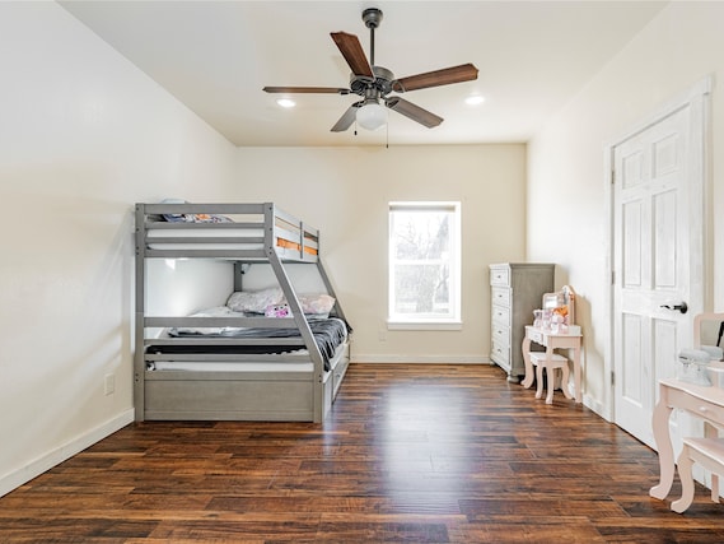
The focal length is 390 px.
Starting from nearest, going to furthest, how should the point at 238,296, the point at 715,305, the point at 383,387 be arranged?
the point at 715,305 → the point at 383,387 → the point at 238,296

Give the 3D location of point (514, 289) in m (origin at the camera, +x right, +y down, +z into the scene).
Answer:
(1.50, 0.17, 3.71)

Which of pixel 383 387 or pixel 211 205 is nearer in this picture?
pixel 211 205

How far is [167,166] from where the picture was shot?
3.27 m

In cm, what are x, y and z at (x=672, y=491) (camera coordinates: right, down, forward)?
(155, 109, 185)

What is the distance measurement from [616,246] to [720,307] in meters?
0.94

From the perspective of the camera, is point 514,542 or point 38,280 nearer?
point 514,542

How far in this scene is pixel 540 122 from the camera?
3815mm

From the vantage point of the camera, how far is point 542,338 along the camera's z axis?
321 centimetres

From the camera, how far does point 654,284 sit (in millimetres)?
2262

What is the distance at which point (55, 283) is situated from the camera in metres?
2.22

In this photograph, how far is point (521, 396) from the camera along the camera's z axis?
10.7 feet

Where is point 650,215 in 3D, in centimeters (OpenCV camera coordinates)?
(177, -34, 229)

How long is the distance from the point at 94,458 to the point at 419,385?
2.48 metres

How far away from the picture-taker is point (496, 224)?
14.8 feet

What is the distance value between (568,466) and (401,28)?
2.73m

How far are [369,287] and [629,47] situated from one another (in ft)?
10.4

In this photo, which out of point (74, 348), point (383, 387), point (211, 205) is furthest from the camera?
point (383, 387)

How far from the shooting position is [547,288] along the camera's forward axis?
366 centimetres

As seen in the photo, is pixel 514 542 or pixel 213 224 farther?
pixel 213 224

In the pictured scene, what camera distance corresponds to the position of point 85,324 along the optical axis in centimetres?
243

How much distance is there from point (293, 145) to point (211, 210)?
2.09 m

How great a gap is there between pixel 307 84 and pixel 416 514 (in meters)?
2.99
